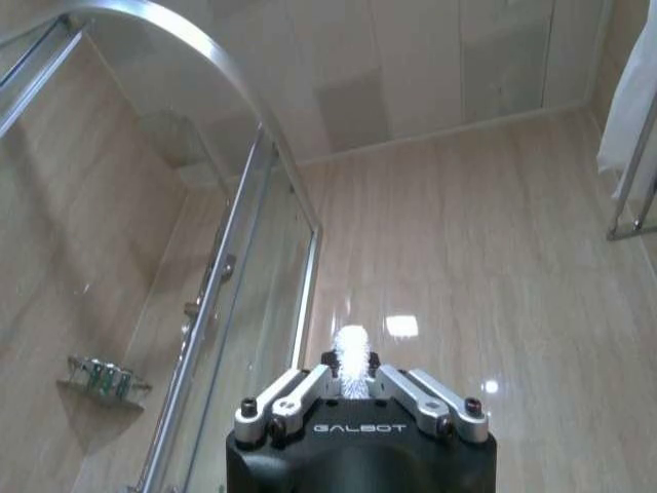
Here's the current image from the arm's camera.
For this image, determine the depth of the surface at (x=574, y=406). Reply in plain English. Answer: Depth: 0.88 m.
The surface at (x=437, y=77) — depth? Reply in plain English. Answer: The depth is 1.37 m.
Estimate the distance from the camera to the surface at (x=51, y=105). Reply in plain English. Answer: Its depth is about 1.30 m.
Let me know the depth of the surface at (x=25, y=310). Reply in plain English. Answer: It's about 1.15 m away.
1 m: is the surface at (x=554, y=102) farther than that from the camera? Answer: Yes.
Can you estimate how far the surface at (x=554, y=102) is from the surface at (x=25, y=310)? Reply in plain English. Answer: I get 2.09 m.
